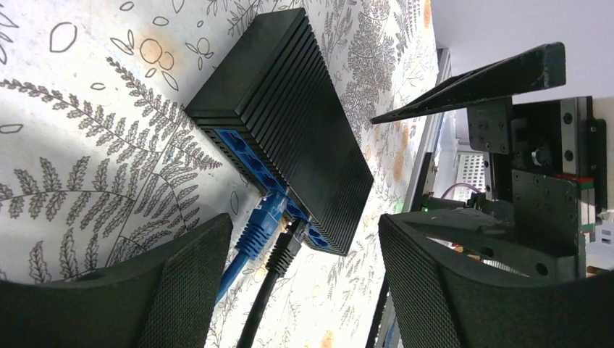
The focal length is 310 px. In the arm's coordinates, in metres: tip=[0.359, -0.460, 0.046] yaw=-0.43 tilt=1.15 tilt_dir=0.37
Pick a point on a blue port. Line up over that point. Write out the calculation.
Blue port: pixel (229, 135)
Spot straight below the gripper: (283, 212)
Offset right in the image ≈ -0.027 m
Offset up in the image ≈ 0.038 m
Image right, in the arm's axes = (cos(yaw), sin(yaw)) = (cos(-0.43), sin(-0.43)) = (0.909, -0.417)
Image up, in the arm's axes = (-sin(yaw), cos(yaw)) = (0.417, 0.909)
Move = offset right × image right + offset up × image up = -0.027 × (0.909, -0.417) + 0.038 × (0.417, 0.909) = (-0.009, 0.046) m
Goal = tip + move = (0.359, -0.460) + (-0.009, 0.046) = (0.350, -0.414) m
Distance to move = √((-0.009)² + 0.046²) = 0.047 m
Lined up already (within 0.02 m)? 0.047 ≥ 0.02, so no
